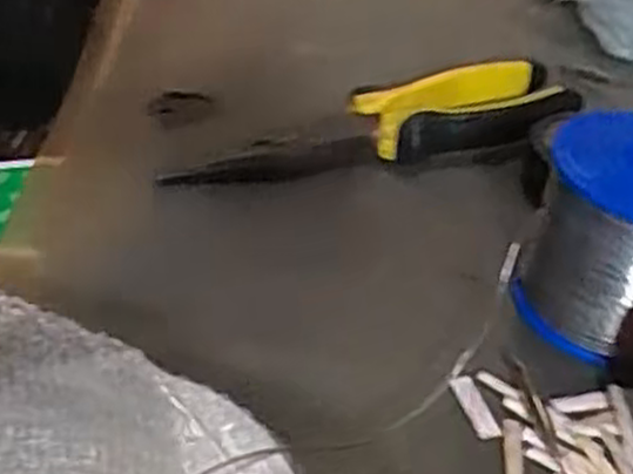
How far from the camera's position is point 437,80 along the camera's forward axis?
0.43 meters

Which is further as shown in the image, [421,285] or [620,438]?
[421,285]

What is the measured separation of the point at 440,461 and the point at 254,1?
33.2 cm

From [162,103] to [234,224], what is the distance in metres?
0.09

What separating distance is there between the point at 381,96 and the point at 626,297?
151 millimetres

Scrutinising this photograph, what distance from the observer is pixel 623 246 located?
29.6cm

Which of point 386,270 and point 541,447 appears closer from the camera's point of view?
point 541,447

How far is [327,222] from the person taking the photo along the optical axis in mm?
356

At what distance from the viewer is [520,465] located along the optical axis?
273 mm

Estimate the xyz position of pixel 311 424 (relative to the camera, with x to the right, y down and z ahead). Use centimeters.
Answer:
(-0.1, 5.7, 27.8)

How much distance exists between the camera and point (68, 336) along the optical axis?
0.26 m

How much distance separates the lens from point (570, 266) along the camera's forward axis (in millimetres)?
313

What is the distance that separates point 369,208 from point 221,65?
0.492 ft

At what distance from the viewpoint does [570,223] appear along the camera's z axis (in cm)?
31.1

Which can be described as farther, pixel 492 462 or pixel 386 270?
pixel 386 270

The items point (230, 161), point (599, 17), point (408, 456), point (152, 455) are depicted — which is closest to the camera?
point (152, 455)

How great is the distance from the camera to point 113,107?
15.93 inches

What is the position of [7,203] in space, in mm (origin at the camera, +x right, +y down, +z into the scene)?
(-119, -13, 356)

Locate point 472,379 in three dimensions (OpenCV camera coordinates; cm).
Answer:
(5.1, 4.7, 29.7)

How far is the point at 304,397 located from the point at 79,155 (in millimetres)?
152

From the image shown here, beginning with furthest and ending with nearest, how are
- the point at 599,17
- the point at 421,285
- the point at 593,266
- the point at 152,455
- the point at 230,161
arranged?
the point at 599,17 → the point at 230,161 → the point at 421,285 → the point at 593,266 → the point at 152,455

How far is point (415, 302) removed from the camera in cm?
32.8
